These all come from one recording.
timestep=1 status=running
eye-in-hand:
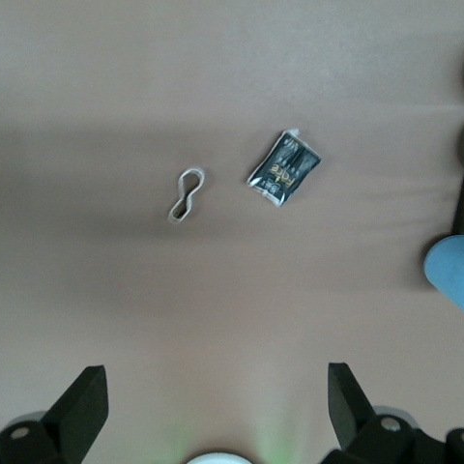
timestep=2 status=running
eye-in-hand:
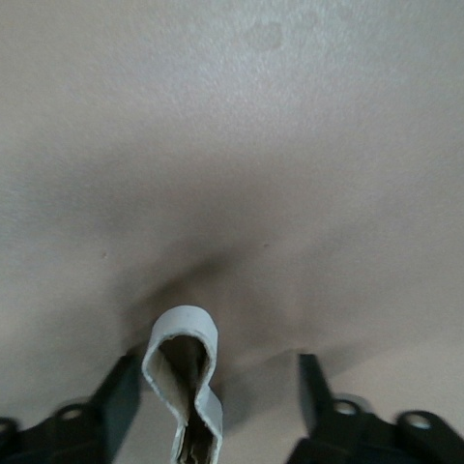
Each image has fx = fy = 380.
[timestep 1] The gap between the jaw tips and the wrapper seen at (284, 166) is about 0.31 meters.
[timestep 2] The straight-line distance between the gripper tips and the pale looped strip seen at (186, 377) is 0.02 meters.
